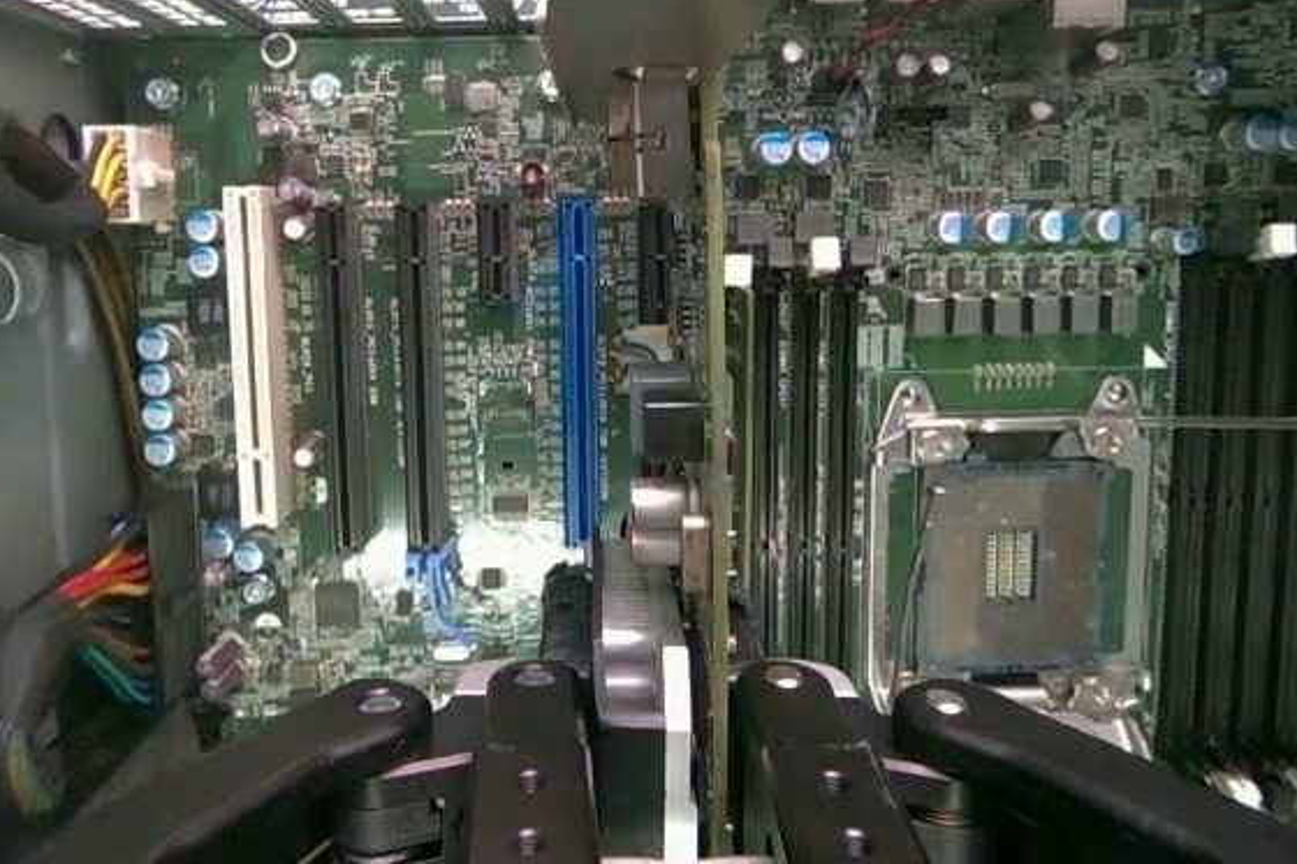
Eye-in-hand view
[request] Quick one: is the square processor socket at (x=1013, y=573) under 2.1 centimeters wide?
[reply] no
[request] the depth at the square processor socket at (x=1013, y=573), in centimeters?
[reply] 24.7 centimeters
